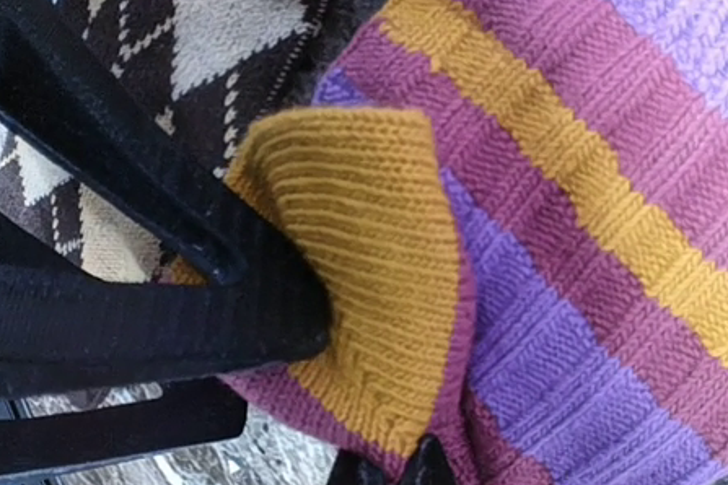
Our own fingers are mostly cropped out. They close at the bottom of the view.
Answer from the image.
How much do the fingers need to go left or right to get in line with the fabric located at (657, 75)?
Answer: 3.4 cm to the right.
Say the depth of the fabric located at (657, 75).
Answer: I'd estimate 6.2 cm.
